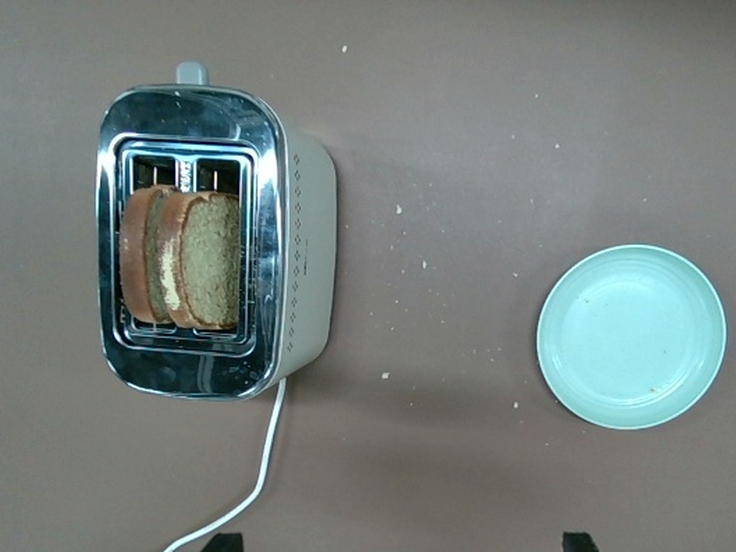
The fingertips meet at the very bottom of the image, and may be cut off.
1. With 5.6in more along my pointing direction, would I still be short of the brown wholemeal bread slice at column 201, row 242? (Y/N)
Y
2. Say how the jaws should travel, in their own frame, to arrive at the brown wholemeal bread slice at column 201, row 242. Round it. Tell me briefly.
Go 7in left, 4in up and 10in forward.
